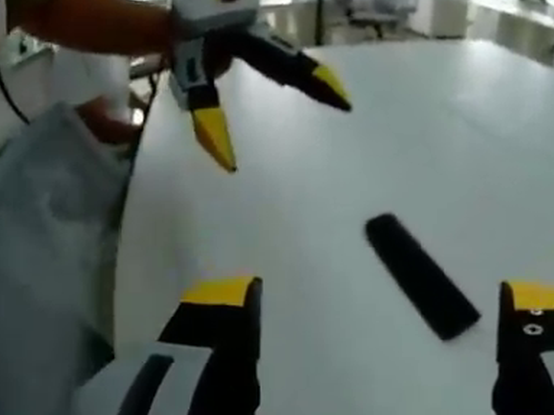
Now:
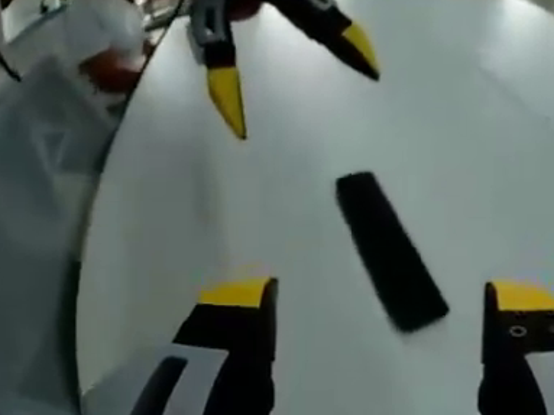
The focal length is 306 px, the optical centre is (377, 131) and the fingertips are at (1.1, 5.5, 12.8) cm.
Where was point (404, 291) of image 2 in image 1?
[440, 306]
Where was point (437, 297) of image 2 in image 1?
[469, 307]
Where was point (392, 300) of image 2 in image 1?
[432, 316]
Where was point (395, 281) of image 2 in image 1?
[432, 299]
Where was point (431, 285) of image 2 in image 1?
[462, 298]
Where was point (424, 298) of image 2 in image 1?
[458, 309]
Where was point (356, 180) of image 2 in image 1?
[381, 222]
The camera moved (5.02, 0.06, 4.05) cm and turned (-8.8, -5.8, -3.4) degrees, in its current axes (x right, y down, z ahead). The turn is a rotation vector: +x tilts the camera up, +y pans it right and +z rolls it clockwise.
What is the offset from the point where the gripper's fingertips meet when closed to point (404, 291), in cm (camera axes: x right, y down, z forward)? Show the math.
Match in image 1: (440, 306)
Lens distortion: too large to triangulate
Depth by eye ≈ 20.0 cm
Right of the camera ≈ 2.0 cm
Down from the camera ≈ 11.6 cm
From the fingertips = (right, down, depth) − fingertips = (2.0, 11.6, 20.0) − (1.1, 5.5, 12.8) = (0.9, 6.1, 7.2) cm
Between the fingers? no
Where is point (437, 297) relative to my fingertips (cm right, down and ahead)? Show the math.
Match in image 1: (469, 307)
Lens distortion: too large to triangulate
Depth by eye ≈ 19.5 cm
Right of the camera ≈ 4.4 cm
Down from the camera ≈ 12.0 cm
From the fingertips = (right, down, depth) − fingertips = (4.4, 12.0, 19.5) − (1.1, 5.5, 12.8) = (3.3, 6.5, 6.7) cm
Between the fingers? no
